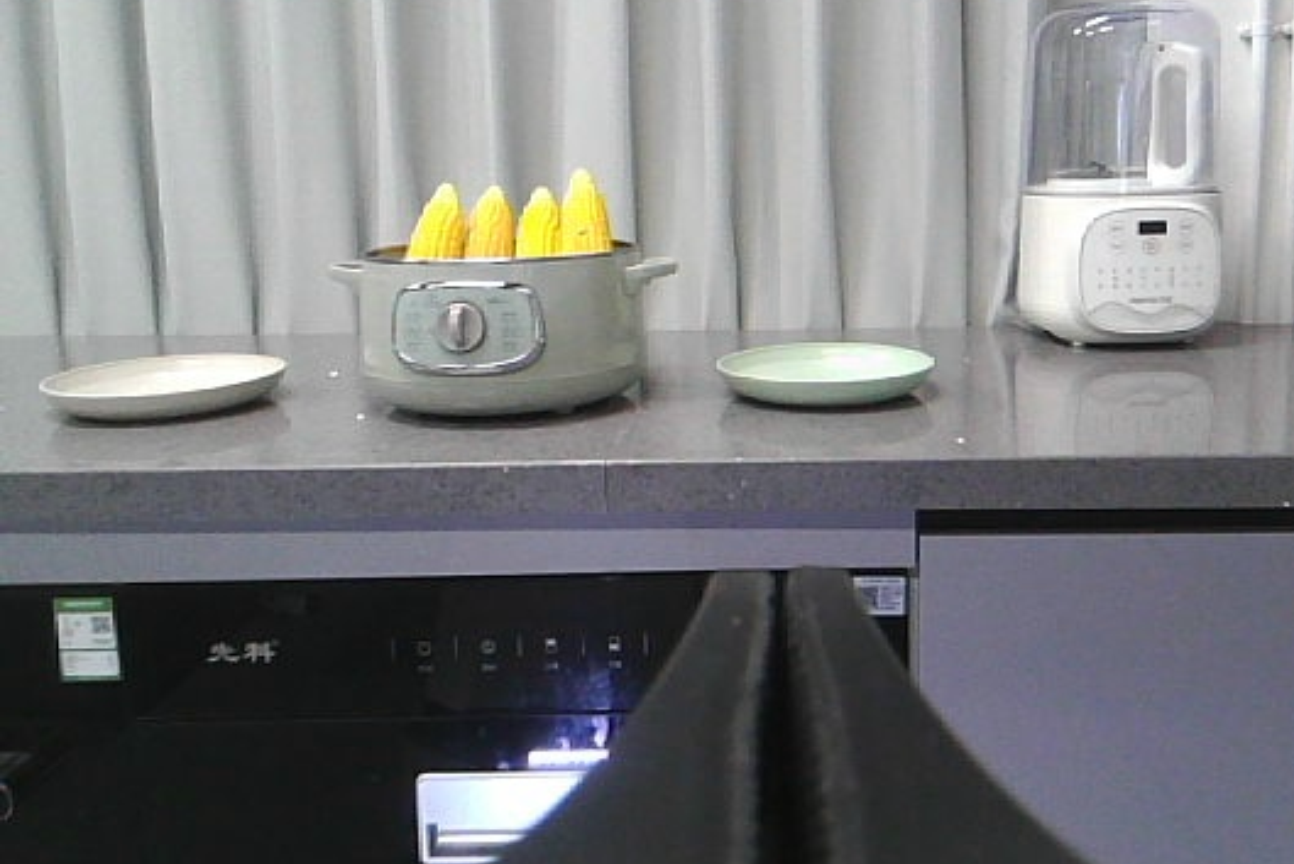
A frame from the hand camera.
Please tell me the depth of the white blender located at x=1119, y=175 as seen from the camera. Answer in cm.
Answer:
I'd estimate 133.5 cm.
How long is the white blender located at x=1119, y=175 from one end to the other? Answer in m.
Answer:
Probably 0.360 m.
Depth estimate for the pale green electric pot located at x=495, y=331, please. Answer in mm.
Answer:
Maybe 958 mm.
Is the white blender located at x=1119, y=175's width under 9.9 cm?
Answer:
No
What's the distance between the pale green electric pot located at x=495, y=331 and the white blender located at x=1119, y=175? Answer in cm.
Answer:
approx 72.4 cm
